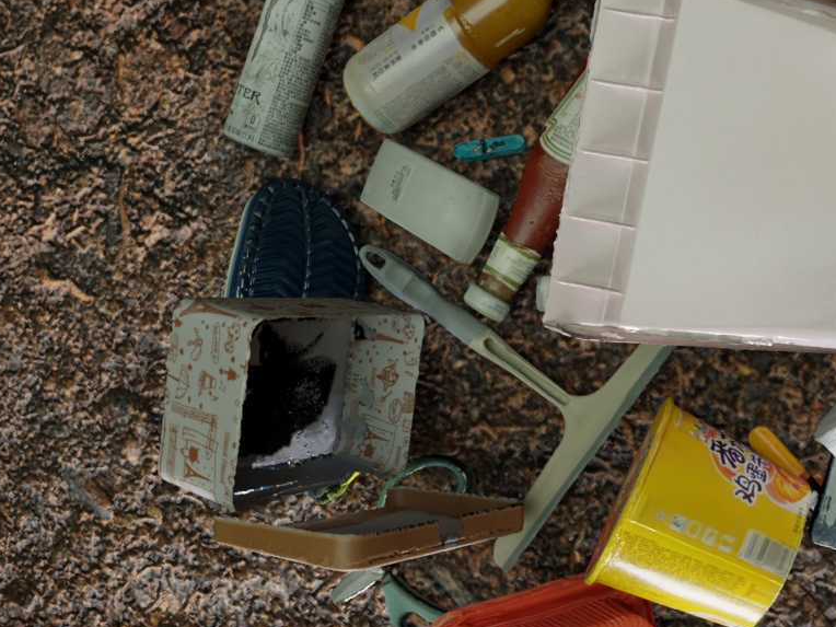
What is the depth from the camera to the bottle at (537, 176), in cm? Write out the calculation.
Edges: (587, 66), (474, 311)
Actual size across the line of sight ≈ 19.3 cm
Size in the image = √((587 - 474)² + (311 - 66)²) = 270 px
Focal length ≈ 1000 px
Distance from the camera = focal length · actual size / size in the image = 1000 · 19.3 / 270 = 71.5 cm
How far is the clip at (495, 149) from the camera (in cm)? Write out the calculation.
Edges: (453, 154), (526, 142)
Actual size across the line of sight ≈ 5.6 cm
Size in the image = √((526 - 453)² + (154 - 142)²) = 74 px
Distance from the camera = focal length · actual size / size in the image = 1000 · 5.6 / 74 = 75.7 cm
